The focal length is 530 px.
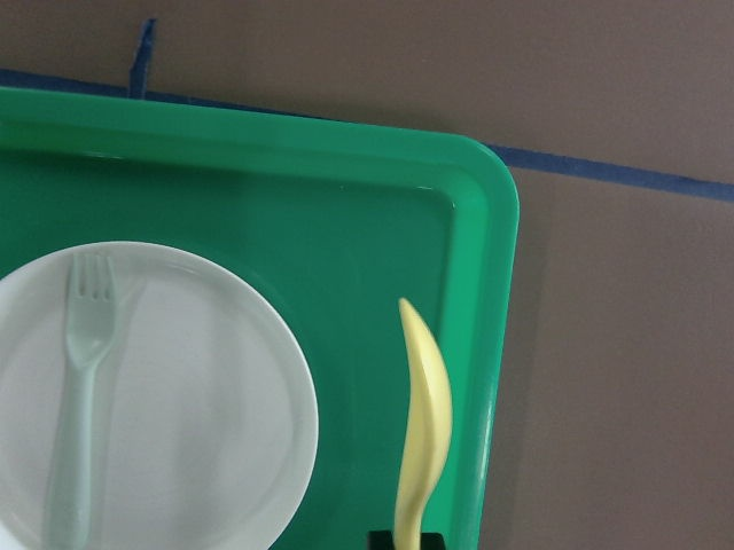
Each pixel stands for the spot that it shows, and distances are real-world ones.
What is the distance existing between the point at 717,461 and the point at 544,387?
0.12 metres

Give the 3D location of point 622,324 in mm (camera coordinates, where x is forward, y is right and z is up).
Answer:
(304, 146, -27)

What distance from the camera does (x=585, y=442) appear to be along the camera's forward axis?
309 mm

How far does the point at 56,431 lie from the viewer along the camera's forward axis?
0.27 meters

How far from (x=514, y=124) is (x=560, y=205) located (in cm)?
5.1

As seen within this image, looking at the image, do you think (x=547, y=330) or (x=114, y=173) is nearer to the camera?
(x=114, y=173)

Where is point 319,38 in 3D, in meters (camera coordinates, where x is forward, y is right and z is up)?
(0.272, -0.024, 0.122)

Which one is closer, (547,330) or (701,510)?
(547,330)

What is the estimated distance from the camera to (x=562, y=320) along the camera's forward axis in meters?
0.30

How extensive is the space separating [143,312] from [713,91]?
0.33 meters

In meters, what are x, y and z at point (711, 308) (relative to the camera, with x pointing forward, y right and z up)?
(0.308, 0.200, -0.018)

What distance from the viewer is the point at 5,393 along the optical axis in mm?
269

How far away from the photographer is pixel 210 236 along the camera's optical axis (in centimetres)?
27.7

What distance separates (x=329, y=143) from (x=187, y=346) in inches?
4.99

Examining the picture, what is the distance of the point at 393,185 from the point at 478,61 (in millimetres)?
79

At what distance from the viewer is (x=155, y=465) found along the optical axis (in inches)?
10.99

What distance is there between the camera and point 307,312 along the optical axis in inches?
11.22

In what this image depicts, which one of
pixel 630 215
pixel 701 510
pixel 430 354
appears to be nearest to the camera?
pixel 430 354

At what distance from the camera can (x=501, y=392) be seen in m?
0.30

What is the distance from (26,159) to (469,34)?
0.23 metres

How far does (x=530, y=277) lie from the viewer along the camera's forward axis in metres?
0.29

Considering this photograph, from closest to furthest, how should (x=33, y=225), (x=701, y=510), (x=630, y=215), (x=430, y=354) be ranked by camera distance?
1. (x=430, y=354)
2. (x=33, y=225)
3. (x=630, y=215)
4. (x=701, y=510)

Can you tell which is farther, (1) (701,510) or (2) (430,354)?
(1) (701,510)
